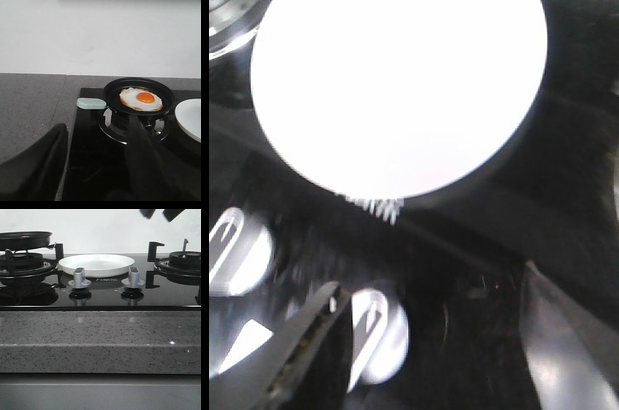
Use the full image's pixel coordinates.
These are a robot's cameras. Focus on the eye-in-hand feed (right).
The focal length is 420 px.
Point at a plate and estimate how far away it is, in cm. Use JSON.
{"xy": [399, 90], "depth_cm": 26.6}
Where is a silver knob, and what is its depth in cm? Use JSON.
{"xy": [374, 334], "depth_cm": 20.5}
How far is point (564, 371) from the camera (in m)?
0.08
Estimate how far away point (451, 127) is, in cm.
25.4
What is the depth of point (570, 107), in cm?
25.0
